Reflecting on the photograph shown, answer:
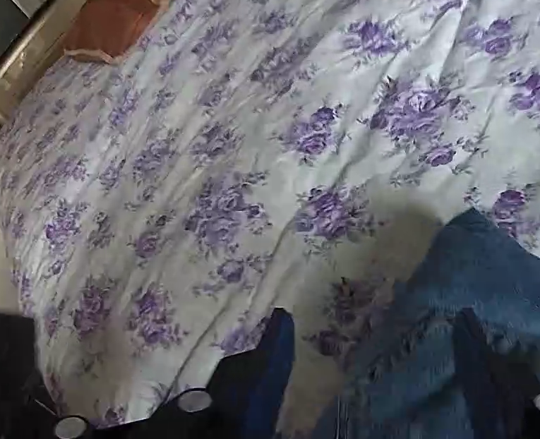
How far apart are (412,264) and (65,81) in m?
0.82

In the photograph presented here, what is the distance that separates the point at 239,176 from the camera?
0.34 m

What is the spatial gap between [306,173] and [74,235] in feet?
0.96

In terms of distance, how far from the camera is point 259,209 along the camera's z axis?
1.038 ft

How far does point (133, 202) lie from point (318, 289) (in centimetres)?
22.9

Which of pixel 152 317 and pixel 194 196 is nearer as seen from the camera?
pixel 152 317

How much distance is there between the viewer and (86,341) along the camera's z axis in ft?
1.16

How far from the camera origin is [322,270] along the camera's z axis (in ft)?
0.88

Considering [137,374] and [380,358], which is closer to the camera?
[380,358]

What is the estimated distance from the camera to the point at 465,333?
0.10m

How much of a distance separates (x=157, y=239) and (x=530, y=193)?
285mm

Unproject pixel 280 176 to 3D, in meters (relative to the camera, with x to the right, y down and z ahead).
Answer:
(0.007, -0.032, 0.319)

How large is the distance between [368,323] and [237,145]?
7.60 inches

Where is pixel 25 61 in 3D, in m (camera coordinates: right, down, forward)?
(-0.946, -0.559, 1.365)

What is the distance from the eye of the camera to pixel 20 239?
54.2cm

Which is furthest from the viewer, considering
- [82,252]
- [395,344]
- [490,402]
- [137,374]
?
[82,252]

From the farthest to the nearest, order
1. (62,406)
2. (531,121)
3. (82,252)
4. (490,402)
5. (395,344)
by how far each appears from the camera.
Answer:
(82,252) → (62,406) → (531,121) → (395,344) → (490,402)

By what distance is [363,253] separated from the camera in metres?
0.26

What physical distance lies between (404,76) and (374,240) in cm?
13.4

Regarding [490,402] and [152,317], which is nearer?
[490,402]

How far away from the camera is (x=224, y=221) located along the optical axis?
32.8cm

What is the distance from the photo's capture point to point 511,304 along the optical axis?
148 mm

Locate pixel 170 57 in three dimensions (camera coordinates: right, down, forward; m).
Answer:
(-0.140, -0.209, 0.540)
